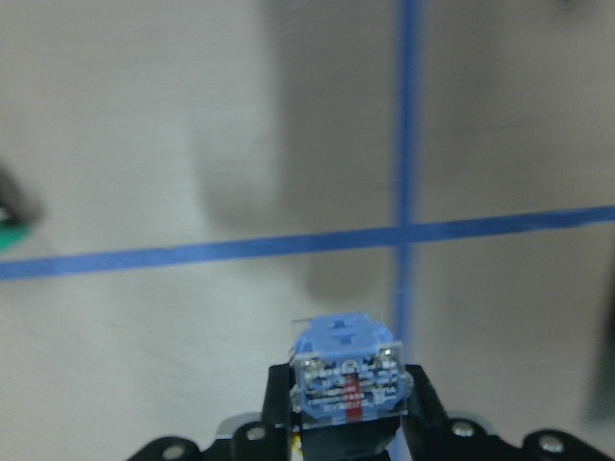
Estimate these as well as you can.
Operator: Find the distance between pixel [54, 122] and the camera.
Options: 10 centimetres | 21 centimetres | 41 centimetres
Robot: 21 centimetres
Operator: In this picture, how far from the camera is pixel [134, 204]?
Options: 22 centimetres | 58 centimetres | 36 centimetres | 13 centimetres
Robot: 22 centimetres
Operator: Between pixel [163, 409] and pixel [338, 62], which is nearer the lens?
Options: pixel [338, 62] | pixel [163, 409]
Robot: pixel [338, 62]
